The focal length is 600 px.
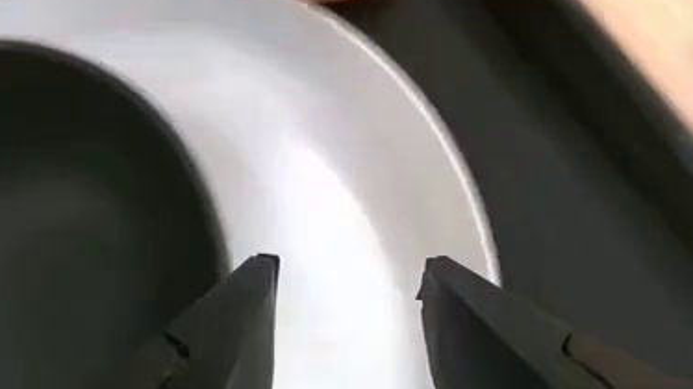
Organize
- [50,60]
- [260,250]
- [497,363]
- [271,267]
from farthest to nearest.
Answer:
[260,250]
[50,60]
[271,267]
[497,363]

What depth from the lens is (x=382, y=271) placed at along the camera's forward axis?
212 mm

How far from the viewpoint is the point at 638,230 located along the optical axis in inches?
8.94

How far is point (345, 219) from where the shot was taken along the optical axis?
0.218m

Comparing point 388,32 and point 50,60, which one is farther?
point 388,32

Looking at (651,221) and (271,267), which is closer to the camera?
(271,267)

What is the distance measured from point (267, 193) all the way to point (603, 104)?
127 mm

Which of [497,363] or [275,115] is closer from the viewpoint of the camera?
[497,363]

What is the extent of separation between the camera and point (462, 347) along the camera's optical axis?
8.5 centimetres

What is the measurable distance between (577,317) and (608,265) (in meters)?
0.022

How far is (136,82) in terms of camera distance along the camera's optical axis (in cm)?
23.1

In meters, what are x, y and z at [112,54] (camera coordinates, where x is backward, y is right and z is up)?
(-0.231, -0.093, 0.055)

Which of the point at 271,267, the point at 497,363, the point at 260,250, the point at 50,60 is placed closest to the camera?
the point at 497,363

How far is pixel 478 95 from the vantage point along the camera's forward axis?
0.241 metres

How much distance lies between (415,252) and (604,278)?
0.071 meters

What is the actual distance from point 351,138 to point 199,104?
0.061 metres

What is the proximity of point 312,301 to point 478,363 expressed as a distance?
0.138 m

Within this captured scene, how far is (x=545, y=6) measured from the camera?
0.747ft

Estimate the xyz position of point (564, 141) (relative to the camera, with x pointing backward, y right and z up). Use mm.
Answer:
(-236, 82, 20)

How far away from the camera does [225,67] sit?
0.746ft

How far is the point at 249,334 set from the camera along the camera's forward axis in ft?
0.260

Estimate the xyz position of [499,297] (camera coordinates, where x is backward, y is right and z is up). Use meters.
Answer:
(-0.087, 0.021, -0.014)

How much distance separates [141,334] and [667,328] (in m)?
0.184
